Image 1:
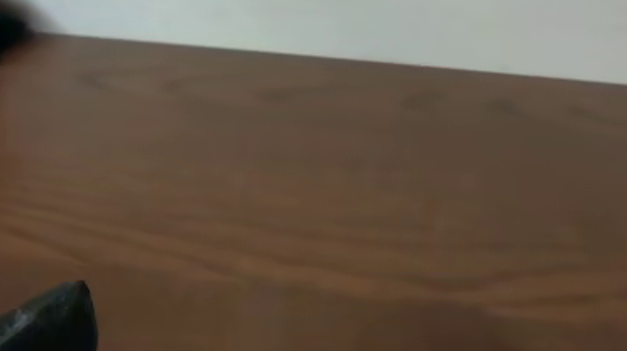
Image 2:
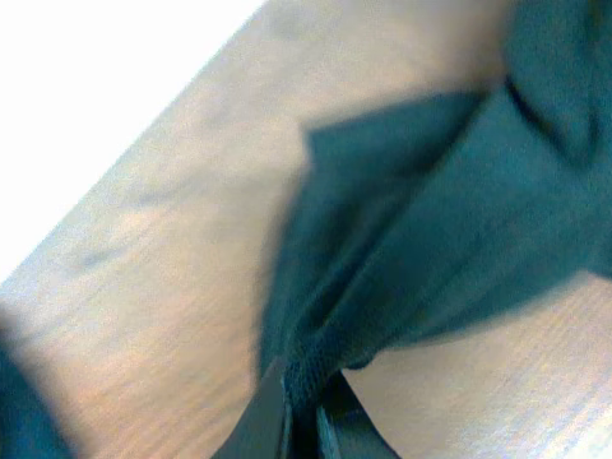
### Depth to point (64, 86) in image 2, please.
0.420m

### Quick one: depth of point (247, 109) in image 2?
0.446m

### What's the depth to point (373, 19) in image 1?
0.573m

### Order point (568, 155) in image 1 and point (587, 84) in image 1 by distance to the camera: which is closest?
point (568, 155) in image 1

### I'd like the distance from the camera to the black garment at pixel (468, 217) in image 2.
0.265m

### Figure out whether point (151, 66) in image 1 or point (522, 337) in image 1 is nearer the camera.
point (522, 337) in image 1

